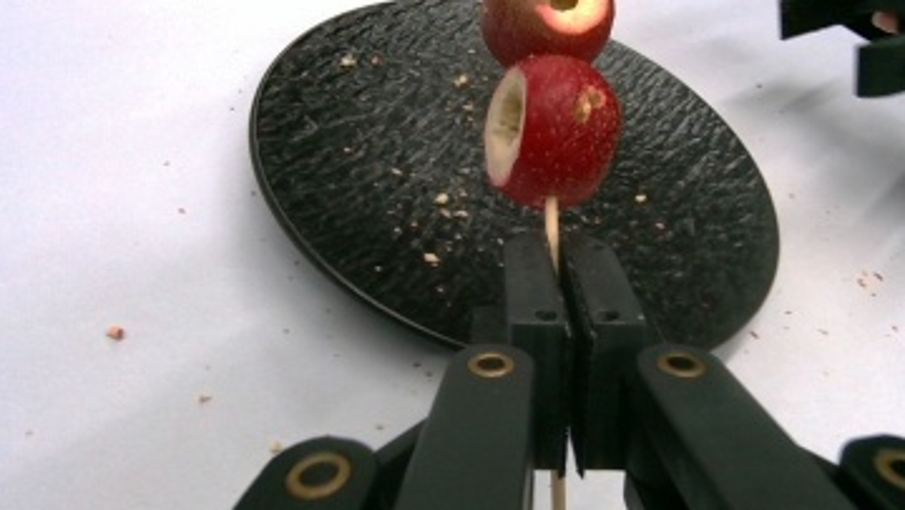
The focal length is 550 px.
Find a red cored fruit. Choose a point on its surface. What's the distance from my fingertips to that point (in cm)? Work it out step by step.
Where the fingertips would meet: pixel (544, 282), depth: about 11.4 cm
Red cored fruit: pixel (551, 129), depth: about 9.1 cm
Ahead = object depth - fingertip depth = 9.1 - 11.4 = -2.3 cm
Right of the fingertips: about -0.1 cm
Down from the fingertips: about -2.7 cm
Total distance = sqrt(ahead^2 + right^2 + down^2) = sqrt((-2.3)^2 + (-0.1)^2 + (-2.7)^2) = 3.5 cm
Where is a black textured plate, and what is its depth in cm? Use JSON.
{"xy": [373, 94], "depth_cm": 22.6}
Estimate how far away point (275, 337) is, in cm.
16.1
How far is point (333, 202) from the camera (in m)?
0.178
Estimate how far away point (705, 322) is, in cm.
17.9
